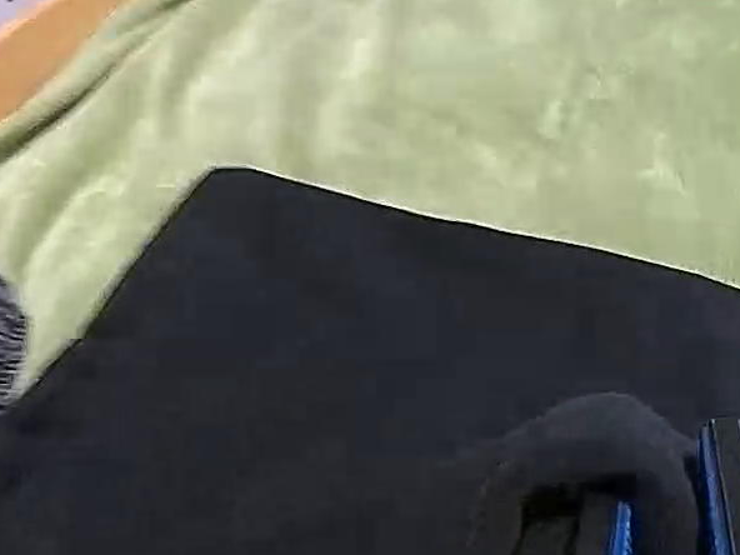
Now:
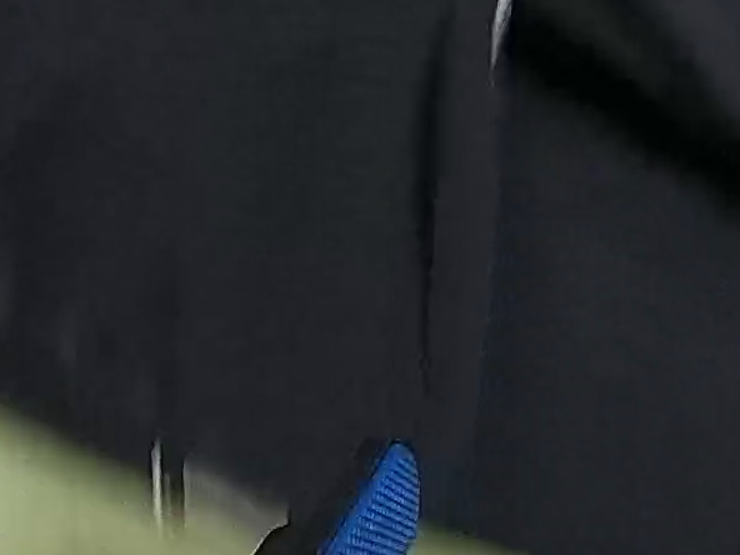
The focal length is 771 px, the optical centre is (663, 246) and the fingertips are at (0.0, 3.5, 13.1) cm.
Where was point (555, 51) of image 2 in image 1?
[661, 460]
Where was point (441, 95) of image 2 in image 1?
[550, 519]
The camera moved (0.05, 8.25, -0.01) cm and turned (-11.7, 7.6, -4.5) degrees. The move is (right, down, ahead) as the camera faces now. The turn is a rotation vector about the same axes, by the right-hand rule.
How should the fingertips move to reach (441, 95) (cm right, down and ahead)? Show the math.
Match in image 1: (550, 519)
Lens distortion: too large to triangulate
Estimated depth: about 21.4 cm
Right of the camera: about -6.4 cm
Down from the camera: about -4.4 cm
Offset = (right, down, depth) - fingertips = (-6.4, -4.4, 21.4) - (0.0, 3.5, 13.1) = (-6.4, -7.9, 8.3) cm
Between the fingers? no
